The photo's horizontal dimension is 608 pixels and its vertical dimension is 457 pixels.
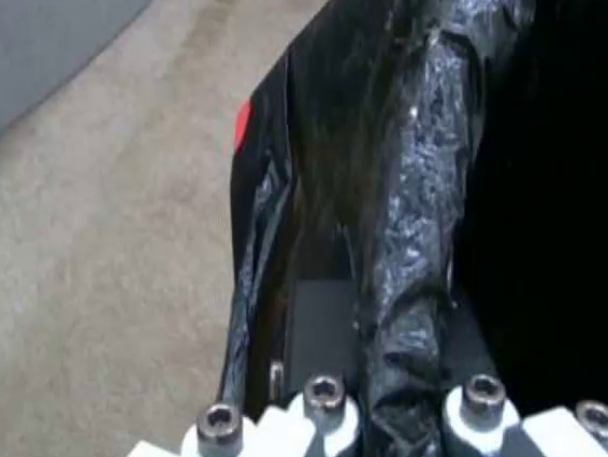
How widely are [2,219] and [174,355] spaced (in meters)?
0.22

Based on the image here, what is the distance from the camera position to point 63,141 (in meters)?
0.66

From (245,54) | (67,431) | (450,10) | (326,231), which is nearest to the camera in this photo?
(450,10)

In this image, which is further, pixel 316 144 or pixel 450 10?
pixel 316 144

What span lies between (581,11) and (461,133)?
80 mm

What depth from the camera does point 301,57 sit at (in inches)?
6.56

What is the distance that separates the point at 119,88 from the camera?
74.4 cm

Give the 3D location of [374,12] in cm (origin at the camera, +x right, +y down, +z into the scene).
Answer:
(1.9, -4.1, 13.6)

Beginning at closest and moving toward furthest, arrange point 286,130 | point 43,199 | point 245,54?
point 286,130
point 43,199
point 245,54

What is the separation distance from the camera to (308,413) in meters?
0.09

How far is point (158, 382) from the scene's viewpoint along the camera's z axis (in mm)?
500

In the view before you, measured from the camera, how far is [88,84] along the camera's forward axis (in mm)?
729

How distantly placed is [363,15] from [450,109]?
42 millimetres

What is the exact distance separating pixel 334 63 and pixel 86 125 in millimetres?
607

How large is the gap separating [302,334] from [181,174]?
1.939 ft

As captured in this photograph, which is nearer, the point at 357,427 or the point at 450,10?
the point at 357,427

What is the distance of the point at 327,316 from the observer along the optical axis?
11.2 centimetres

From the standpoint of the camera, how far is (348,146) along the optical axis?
135mm

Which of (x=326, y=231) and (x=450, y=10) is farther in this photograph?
(x=326, y=231)

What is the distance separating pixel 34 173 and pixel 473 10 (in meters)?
0.60

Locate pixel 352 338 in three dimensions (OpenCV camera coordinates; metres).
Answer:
(0.010, 0.017, 0.107)

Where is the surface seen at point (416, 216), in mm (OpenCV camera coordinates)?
(22, -2, 100)

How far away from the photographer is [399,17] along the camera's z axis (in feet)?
0.41
